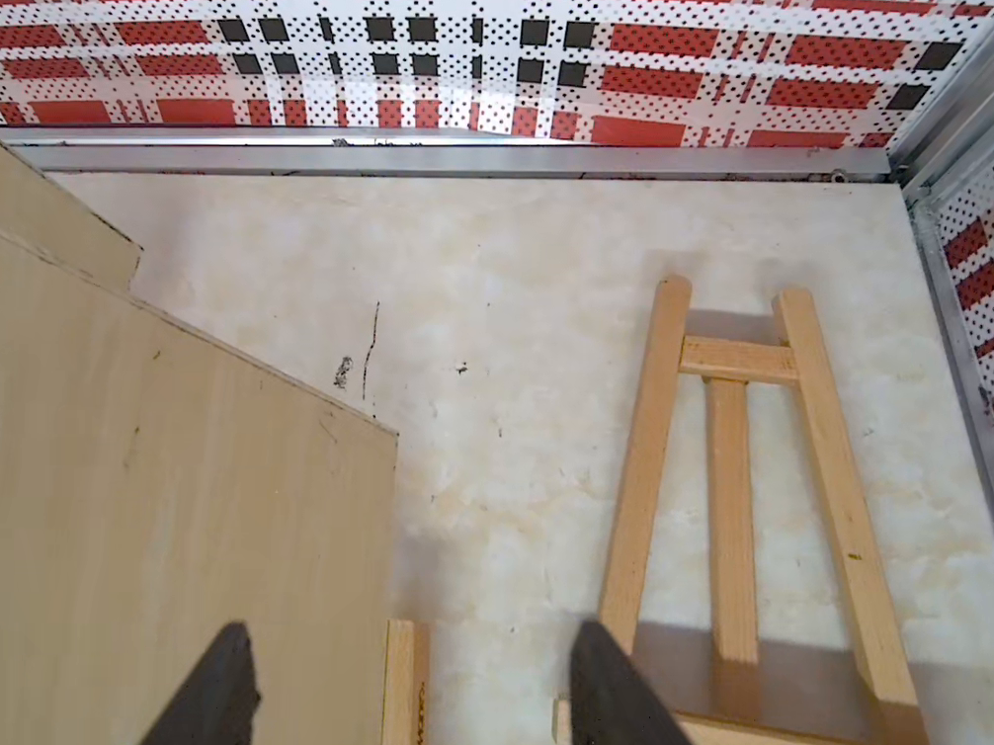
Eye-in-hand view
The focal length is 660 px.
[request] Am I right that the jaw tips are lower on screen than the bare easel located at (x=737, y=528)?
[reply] Yes
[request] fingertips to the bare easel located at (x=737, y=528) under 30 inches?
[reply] Yes
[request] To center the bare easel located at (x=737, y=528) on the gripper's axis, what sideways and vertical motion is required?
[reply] Right 7.3 inches, down 7.4 inches
